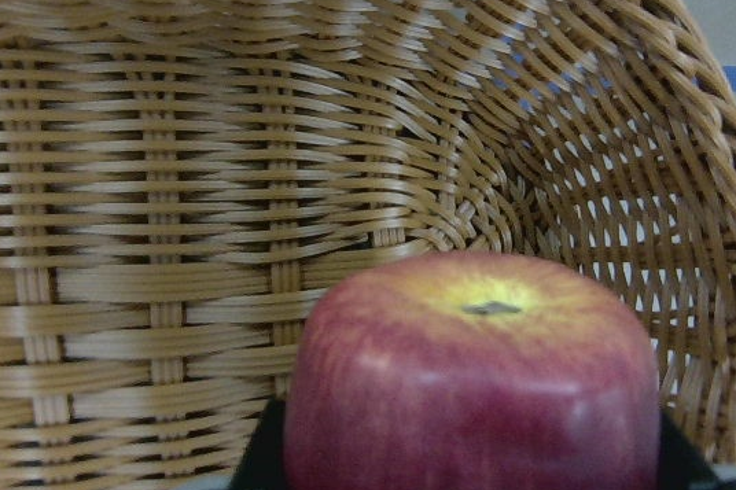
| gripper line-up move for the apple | 0.1 cm right / 2.0 cm up |
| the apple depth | 13.3 cm |
